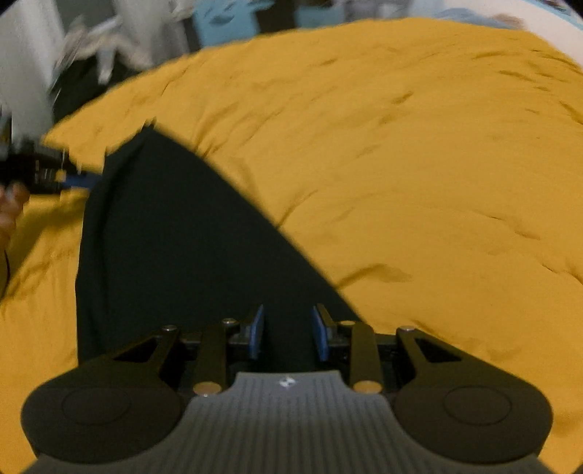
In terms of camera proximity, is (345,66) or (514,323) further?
(345,66)

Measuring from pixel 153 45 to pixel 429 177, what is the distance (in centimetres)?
268.8

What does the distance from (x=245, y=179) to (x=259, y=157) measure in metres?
0.04

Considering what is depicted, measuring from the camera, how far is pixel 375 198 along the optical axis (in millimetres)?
244

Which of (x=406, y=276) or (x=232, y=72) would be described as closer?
(x=406, y=276)

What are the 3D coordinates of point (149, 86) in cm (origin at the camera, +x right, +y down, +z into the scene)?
(-32.8, -38.2, 51.7)

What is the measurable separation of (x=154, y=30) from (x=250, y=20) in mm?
1134

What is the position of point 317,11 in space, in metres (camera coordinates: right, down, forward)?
(0.203, -1.532, 1.299)

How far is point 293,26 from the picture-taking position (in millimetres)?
1570

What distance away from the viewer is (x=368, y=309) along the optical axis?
0.18 metres

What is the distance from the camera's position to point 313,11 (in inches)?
52.20

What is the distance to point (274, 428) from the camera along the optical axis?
4.8 centimetres

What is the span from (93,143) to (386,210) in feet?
1.84

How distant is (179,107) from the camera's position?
0.43 metres

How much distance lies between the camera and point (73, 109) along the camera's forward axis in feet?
4.25

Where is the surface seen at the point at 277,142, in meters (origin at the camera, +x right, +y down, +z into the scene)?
(-0.012, -0.125, 0.319)

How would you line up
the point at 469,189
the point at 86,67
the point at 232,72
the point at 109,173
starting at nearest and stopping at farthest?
1. the point at 469,189
2. the point at 109,173
3. the point at 232,72
4. the point at 86,67

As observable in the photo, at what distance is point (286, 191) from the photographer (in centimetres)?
26.1

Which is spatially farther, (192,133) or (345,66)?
(345,66)

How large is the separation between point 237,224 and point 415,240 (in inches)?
5.76

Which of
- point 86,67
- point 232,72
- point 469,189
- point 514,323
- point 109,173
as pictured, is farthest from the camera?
point 86,67

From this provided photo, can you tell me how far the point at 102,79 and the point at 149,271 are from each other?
205.9 cm

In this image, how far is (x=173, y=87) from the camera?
0.50 m
